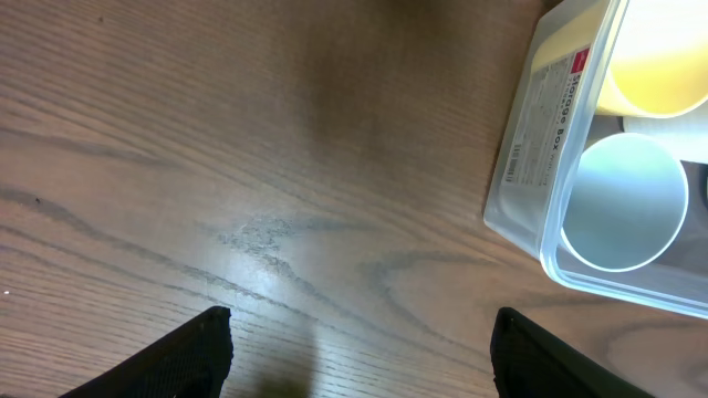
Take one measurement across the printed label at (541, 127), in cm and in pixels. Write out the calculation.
Physical size ~ 7.5 cm
Edge pixels: (526, 185), (561, 59)
Size in the image = sqrt((561 - 526)**2 + (185 - 59)**2) = 131 px
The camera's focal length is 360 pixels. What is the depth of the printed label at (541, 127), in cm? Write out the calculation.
Depth = focal length * physical size / size in the image = 360 * 7.5 / 131 = 20.6 cm
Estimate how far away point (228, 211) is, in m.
0.257
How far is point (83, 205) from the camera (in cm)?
24.5
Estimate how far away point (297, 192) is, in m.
0.260
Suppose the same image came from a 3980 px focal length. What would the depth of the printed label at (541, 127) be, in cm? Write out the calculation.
Depth = focal length * physical size / size in the image = 3980 * 7.5 / 131 = 227.9 cm
